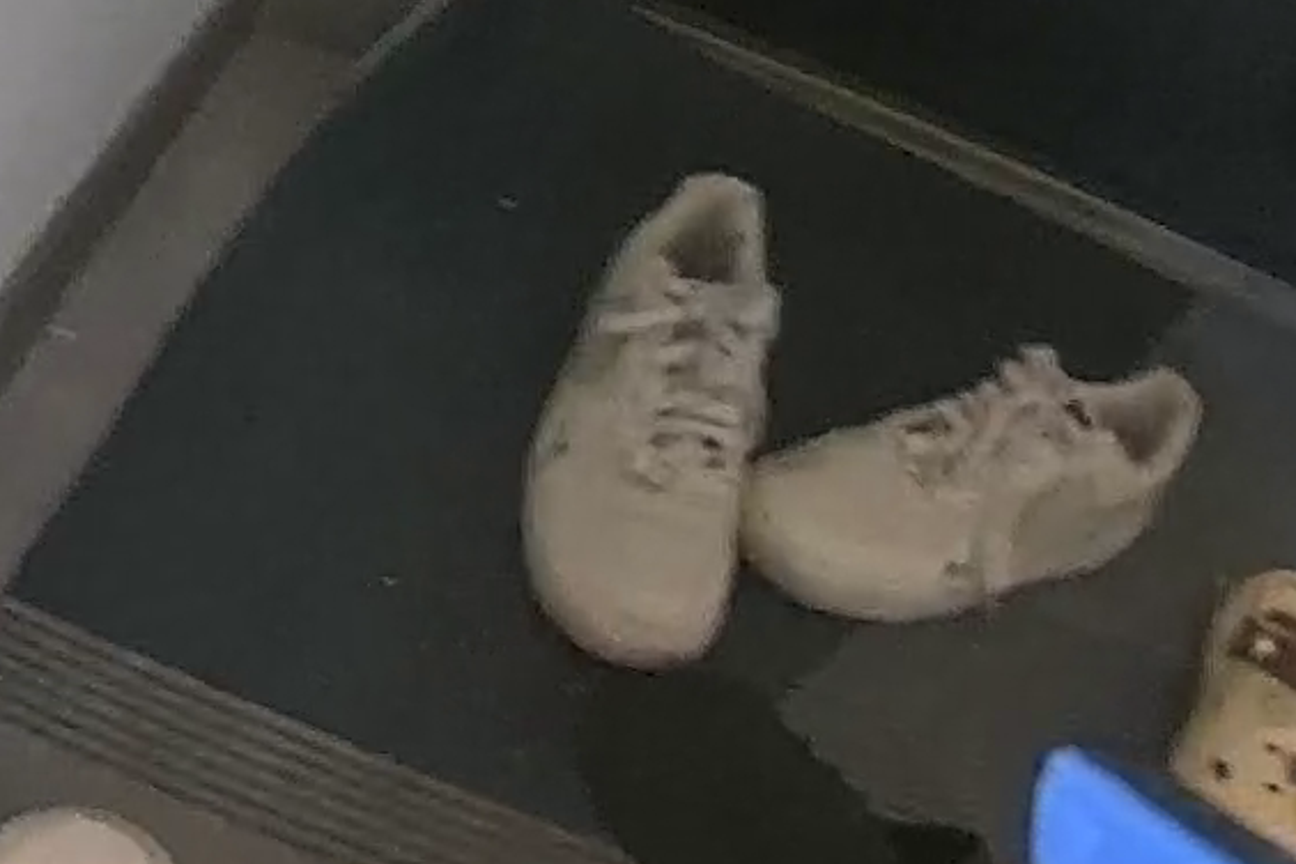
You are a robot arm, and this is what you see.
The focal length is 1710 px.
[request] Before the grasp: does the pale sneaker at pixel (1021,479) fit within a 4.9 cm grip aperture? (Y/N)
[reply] N
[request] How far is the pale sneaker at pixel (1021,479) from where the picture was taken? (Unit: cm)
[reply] 86.8
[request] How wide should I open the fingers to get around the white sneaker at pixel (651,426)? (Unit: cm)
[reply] 10.9
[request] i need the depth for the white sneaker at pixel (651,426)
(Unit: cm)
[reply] 84.0
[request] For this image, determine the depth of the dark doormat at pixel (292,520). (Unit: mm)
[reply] 808
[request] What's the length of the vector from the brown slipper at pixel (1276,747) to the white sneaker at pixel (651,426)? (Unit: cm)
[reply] 36.3
